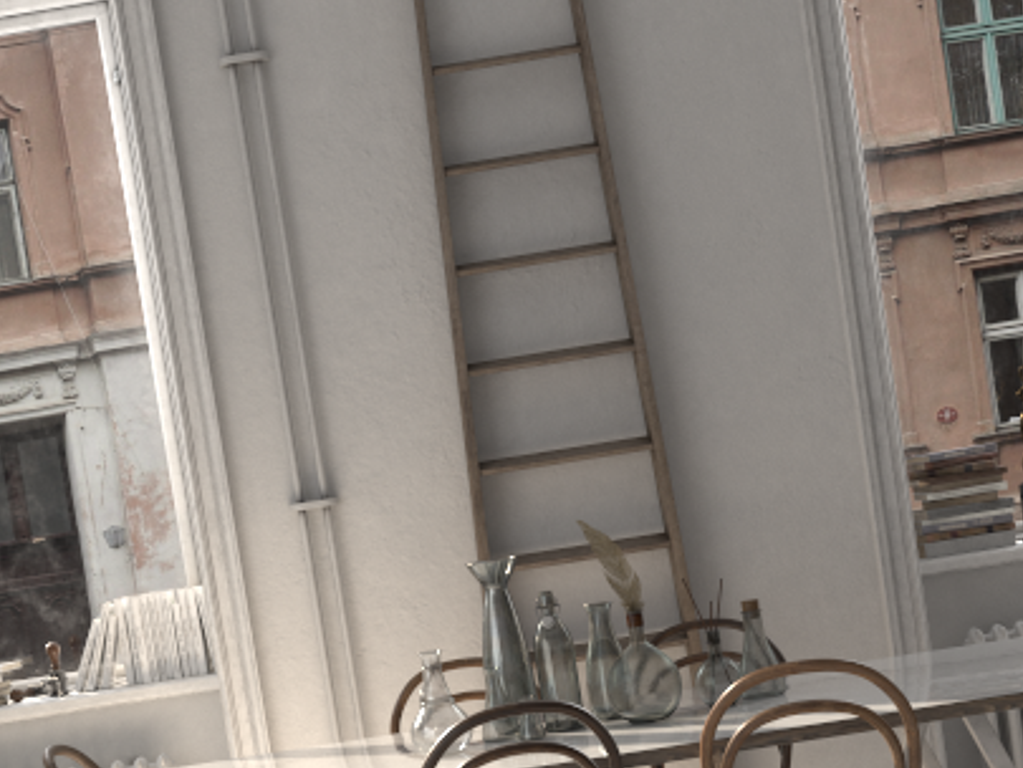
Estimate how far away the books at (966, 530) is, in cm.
620.2
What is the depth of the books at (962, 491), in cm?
621.2
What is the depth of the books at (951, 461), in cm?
620.1
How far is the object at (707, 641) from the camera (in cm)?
480.5
